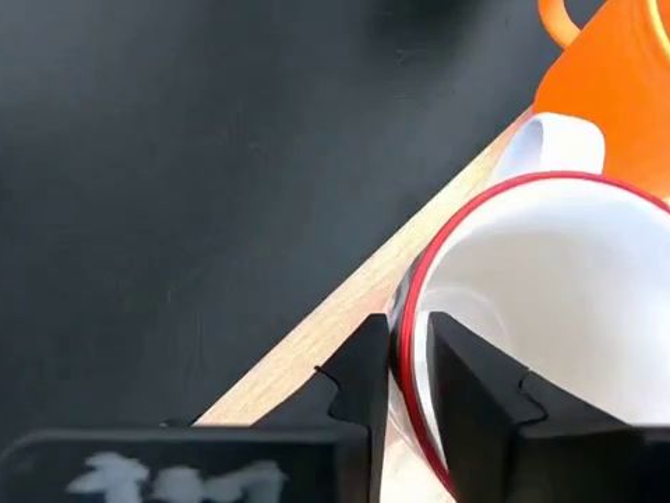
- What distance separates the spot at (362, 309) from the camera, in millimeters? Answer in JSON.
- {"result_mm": 198}
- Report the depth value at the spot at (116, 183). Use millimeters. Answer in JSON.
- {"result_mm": 348}
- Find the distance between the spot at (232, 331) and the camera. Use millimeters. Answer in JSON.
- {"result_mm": 334}
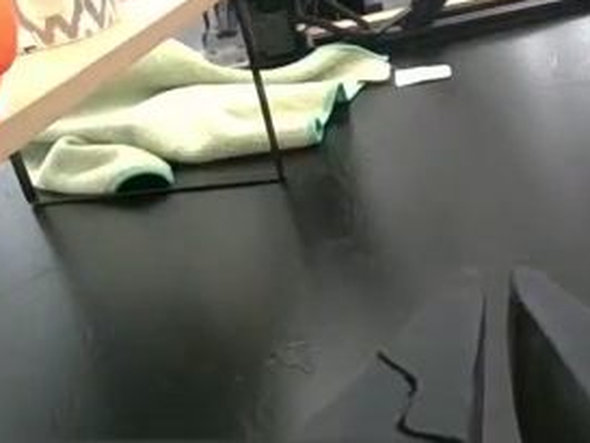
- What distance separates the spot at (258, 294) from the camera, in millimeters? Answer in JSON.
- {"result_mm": 402}
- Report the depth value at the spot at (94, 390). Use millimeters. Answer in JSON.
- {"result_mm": 369}
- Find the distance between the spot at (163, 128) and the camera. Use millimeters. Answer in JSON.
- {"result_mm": 593}
